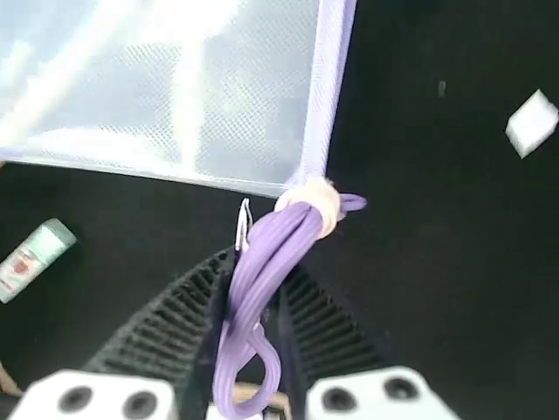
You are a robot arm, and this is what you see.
Measured from the camera, point (51,181) is 10 in away.
The camera depth at point (423,342) is 10 in.
In this image, the depth of point (102,284) is roughly 10 in.
The z-distance from the camera to point (122,169) is 9 in.
Along the camera's viewing axis, point (334,333) is 4 in out.
